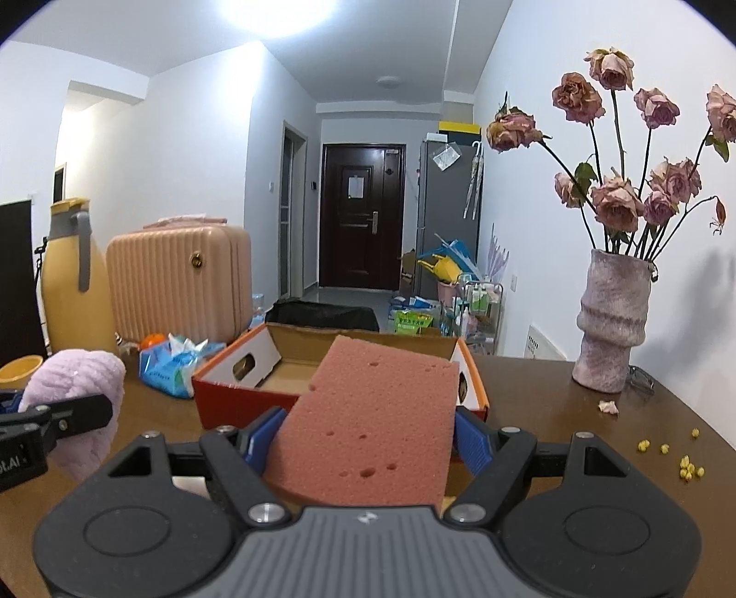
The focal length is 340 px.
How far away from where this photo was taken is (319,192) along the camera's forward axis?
4642 millimetres

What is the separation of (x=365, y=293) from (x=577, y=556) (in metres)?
4.86

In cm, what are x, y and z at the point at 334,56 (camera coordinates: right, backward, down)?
(-34.7, -261.2, -276.7)

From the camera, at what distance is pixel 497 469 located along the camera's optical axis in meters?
0.07

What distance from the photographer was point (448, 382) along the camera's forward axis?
153 millimetres

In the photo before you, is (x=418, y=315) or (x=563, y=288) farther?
(x=418, y=315)

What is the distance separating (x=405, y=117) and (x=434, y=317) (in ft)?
10.34

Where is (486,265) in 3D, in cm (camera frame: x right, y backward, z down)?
(90.8, -250.8, -51.6)

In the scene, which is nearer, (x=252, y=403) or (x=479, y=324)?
(x=252, y=403)

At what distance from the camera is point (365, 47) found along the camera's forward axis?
7.864 feet

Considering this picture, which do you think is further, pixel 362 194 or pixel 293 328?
pixel 362 194

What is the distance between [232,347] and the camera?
0.46m

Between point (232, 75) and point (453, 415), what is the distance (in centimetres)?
337.9

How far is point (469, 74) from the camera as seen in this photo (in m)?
2.51

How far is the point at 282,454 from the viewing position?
0.11 metres

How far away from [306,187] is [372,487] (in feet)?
14.47

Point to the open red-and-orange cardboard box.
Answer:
[257, 403]

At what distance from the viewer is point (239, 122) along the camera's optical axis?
238.2 cm
